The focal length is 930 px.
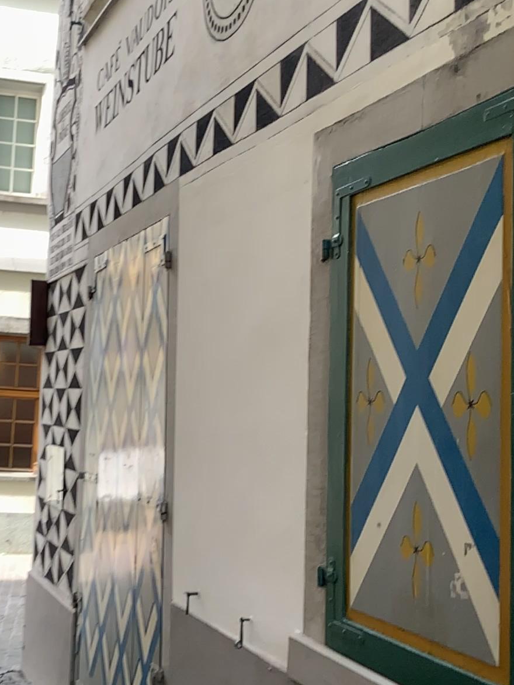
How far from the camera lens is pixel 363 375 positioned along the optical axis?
2.86m

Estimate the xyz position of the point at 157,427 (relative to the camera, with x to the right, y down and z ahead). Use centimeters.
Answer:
(-49, 42, 454)

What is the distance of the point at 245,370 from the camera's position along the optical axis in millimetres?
3644

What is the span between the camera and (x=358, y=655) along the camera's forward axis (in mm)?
2771

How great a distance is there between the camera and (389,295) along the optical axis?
273 centimetres

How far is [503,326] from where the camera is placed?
2.27 m

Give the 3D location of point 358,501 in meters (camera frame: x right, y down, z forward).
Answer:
(0.31, 0.48, 2.83)

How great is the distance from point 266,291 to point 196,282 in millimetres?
709

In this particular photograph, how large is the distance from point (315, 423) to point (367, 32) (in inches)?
48.6

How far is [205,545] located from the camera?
3.91m

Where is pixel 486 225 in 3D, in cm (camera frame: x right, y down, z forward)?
(57, -29, 236)

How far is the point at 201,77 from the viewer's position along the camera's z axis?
13.7 ft

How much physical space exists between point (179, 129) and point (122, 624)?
2518 mm

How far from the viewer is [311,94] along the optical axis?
322 cm

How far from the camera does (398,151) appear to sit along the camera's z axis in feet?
8.95
